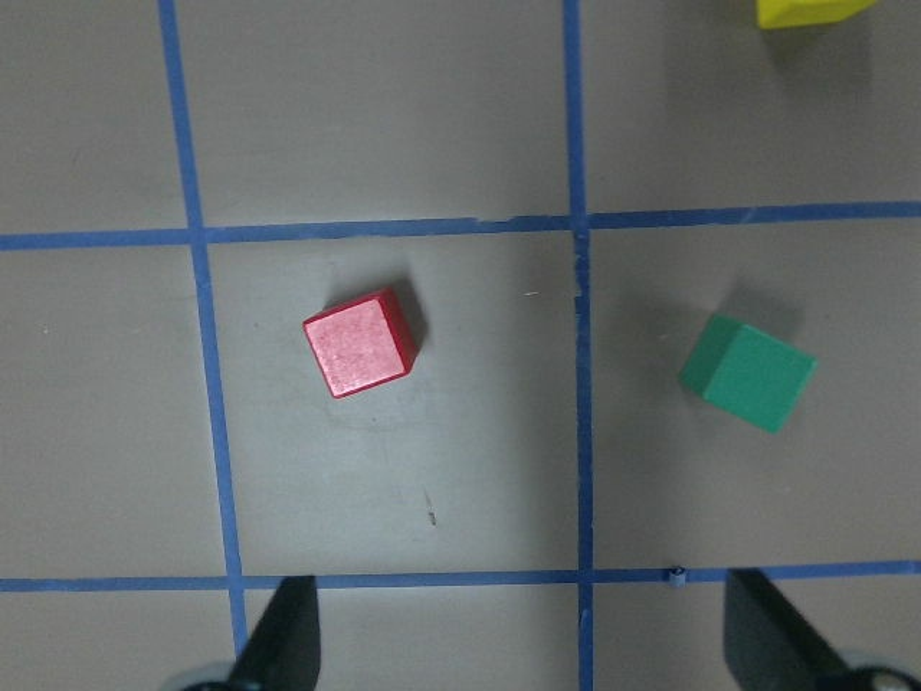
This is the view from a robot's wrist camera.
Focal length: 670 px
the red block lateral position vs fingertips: Left 7.1 cm.
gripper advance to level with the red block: 22.0 cm.
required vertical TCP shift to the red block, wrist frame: Up 3.5 cm.
